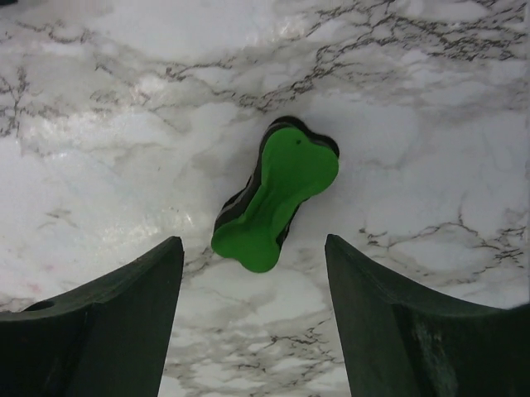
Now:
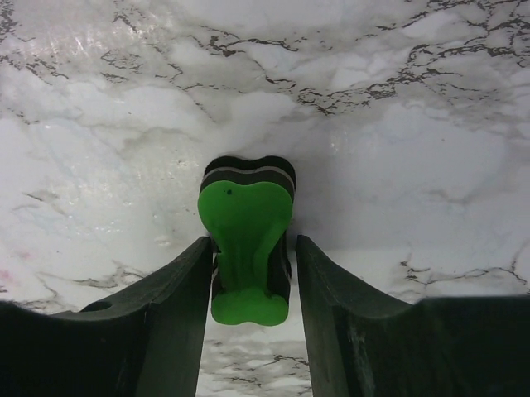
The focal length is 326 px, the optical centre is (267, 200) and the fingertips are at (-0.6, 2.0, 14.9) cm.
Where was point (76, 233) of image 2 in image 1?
[87, 242]
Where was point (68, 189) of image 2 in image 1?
[77, 205]
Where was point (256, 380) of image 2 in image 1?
[260, 364]
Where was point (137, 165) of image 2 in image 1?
[127, 176]
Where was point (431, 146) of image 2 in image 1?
[355, 124]
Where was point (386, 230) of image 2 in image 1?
[338, 201]
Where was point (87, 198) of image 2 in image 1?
[92, 209]
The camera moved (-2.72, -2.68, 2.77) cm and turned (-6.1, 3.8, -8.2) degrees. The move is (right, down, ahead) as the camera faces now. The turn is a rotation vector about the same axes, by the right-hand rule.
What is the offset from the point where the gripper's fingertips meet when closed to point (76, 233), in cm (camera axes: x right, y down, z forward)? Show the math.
Match in image 1: (87, 242)
Lens distortion: small
With the camera's turn undone = (87, 242) rotated by (6.1, -3.8, 8.2) degrees = (57, 180)
Shift in y = 180 - 233 = -53 px
Pixels from centre = 180 - 200 = -20 px
Depth = (focal length × move down - pixels from centre × move ahead) / shift = (326 × (-2.68) - (-20) × 2.77) / (-53) = (-873.68 - (-55.4)) / (-53) = -818.28 / (-53) = 15.4 cm
Right of the camera = (x - centre x) × depth / focal length = (76 - 267) × 15.4 / 326 = -9.0 cm
Down from the camera = (y - centre y) × depth / focal length = (233 - 200) × 15.4 / 326 = 1.6 cm
From the fingertips = (right, down, depth) - fingertips = (-9.0, 1.6, 15.4) - (-0.6, 2.0, 14.9) = (-8.4, -0.4, 0.5) cm
Is that point where the fingertips would close? no
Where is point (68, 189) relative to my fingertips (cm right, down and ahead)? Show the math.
Match in image 1: (77, 205)
Lens distortion: small
With the camera's turn undone = (77, 205) rotated by (6.1, -3.8, 8.2) degrees = (49, 140)
Shift in y = 140 - 189 = -49 px
Pixels from centre = 140 - 200 = -60 px
Depth = (focal length × move down - pixels from centre × move ahead) / shift = (326 × (-2.68) - (-60) × 2.77) / (-49) = (-873.68 - (-166.2)) / (-49) = -707.48 / (-49) = 14.4 cm
Right of the camera = (x - centre x) × depth / focal length = (68 - 267) × 14.4 / 326 = -8.8 cm
Down from the camera = (y - centre y) × depth / focal length = (189 - 200) × 14.4 / 326 = -0.5 cm
From the fingertips = (right, down, depth) - fingertips = (-8.8, -0.5, 14.4) - (-0.6, 2.0, 14.9) = (-8.2, -2.5, -0.5) cm
Is that point where the fingertips would close? no
